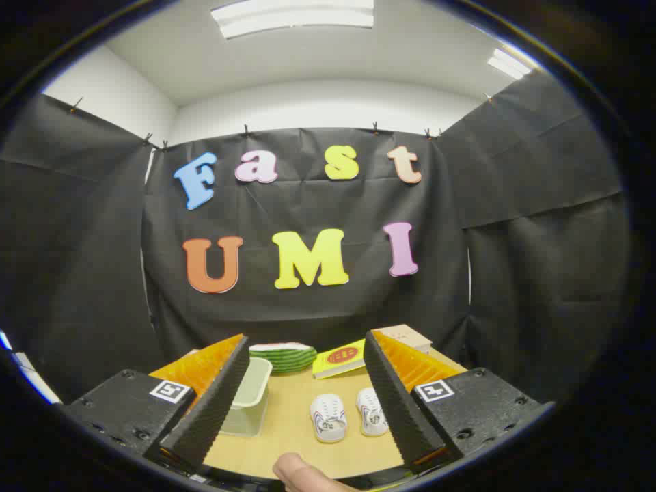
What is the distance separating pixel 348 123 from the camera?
1300 mm

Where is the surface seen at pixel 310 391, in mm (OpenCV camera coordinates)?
(-44, 579, 598)

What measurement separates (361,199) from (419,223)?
1.151 ft

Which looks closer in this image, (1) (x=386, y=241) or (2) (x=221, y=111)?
(1) (x=386, y=241)

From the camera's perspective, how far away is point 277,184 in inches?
42.98

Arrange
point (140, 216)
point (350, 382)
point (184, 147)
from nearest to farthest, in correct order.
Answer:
1. point (350, 382)
2. point (140, 216)
3. point (184, 147)

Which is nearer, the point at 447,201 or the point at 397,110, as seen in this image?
the point at 447,201

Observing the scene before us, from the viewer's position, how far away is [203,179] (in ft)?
3.471

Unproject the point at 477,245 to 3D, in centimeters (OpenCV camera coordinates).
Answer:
(85.9, -0.4, 104.4)

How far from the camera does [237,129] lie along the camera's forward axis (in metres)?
1.274

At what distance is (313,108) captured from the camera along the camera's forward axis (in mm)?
1326

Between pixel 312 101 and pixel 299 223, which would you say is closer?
pixel 299 223

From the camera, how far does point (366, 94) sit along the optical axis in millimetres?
1366

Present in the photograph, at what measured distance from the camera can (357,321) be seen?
103.0 centimetres

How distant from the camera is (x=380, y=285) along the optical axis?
1063 millimetres

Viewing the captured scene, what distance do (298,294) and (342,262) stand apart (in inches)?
10.83

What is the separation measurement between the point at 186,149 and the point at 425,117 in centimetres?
181.0

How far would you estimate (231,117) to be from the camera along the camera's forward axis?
4.268 ft

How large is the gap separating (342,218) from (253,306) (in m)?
0.665

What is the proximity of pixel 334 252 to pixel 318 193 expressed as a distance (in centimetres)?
35.9

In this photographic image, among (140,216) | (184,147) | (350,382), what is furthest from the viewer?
(184,147)

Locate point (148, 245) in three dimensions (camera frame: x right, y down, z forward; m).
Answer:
(-0.985, -0.005, 0.917)

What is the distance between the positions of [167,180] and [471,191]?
5.981 feet
